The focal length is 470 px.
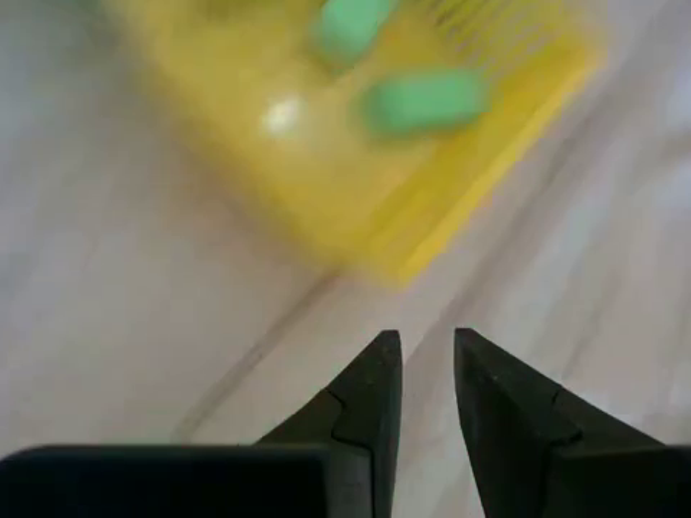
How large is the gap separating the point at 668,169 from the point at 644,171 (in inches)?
1.31

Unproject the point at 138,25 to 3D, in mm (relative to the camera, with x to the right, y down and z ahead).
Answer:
(-63, -72, 149)

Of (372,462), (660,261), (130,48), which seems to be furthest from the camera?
(660,261)

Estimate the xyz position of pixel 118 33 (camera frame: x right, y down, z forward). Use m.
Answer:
(-0.074, -0.073, 0.158)

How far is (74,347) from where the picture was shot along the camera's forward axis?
0.134 m

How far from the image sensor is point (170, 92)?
15.6cm

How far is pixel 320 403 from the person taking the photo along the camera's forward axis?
70 mm

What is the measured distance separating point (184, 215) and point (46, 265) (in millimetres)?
40

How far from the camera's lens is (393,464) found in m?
0.085

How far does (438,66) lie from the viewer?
0.716 feet

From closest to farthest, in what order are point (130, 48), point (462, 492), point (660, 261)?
point (130, 48), point (462, 492), point (660, 261)

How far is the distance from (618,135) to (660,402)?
0.541 ft

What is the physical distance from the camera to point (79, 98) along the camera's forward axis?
14.8 centimetres

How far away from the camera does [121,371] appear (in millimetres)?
138

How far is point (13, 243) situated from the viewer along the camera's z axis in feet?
0.436

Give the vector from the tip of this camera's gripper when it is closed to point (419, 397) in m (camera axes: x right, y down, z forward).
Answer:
(0.011, 0.034, 0.073)

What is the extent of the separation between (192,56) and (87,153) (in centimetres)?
5.0

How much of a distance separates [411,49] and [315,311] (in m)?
0.129

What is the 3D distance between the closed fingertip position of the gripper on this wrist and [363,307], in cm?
7.1

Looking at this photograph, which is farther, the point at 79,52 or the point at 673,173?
the point at 673,173

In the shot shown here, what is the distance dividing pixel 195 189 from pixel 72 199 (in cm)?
3.5

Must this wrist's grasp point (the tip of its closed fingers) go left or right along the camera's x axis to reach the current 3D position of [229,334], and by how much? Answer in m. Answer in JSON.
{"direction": "left", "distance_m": 0.056}

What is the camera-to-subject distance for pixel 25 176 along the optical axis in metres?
0.137

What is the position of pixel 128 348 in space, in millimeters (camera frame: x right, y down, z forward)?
(-63, 26, 140)

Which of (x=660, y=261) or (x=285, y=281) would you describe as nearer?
(x=285, y=281)

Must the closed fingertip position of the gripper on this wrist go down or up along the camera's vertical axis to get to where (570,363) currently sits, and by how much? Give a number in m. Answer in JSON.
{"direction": "down", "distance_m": 0.032}

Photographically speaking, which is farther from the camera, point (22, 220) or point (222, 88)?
point (222, 88)
